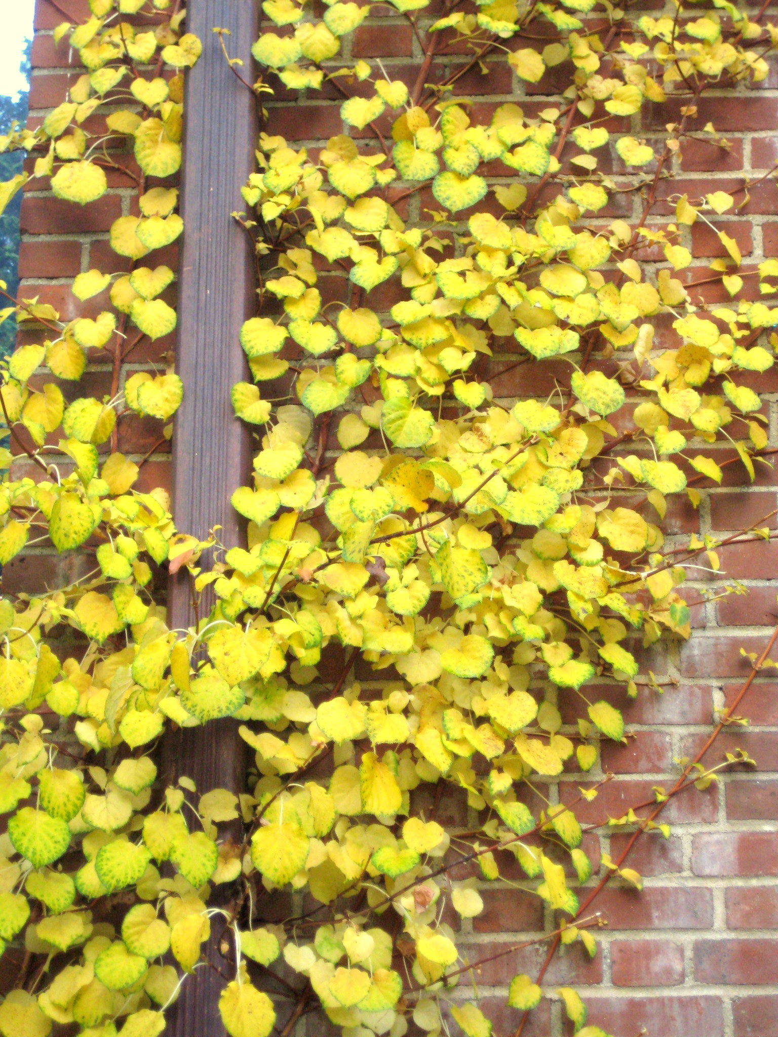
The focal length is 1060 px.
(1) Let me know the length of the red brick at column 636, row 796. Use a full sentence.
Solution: Lengthwise, the red brick at column 636, row 796 comes in at around 0.20 m.
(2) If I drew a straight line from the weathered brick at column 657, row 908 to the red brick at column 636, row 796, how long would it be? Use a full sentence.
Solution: distance from the weathered brick at column 657, row 908 to the red brick at column 636, row 796 is roughly 0.14 m
